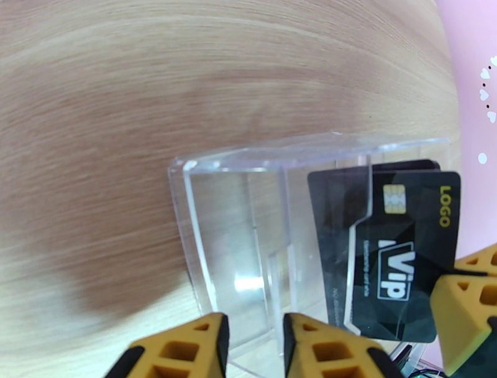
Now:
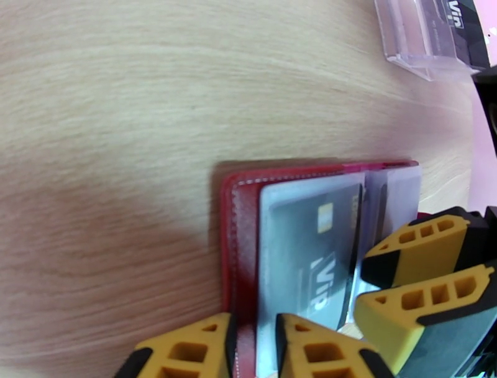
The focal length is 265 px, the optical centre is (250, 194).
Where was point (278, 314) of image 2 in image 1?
on the gripper
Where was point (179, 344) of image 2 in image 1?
on the gripper
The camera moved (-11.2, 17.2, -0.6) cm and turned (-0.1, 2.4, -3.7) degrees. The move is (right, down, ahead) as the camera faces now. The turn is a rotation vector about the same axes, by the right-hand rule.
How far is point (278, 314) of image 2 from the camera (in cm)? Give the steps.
Match in image 1: it moves with the camera, so can't triangulate
Estimated depth ≈ 8.8 cm
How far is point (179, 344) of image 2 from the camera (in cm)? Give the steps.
Match in image 1: it moves with the camera, so can't triangulate
Estimated depth ≈ 6.8 cm
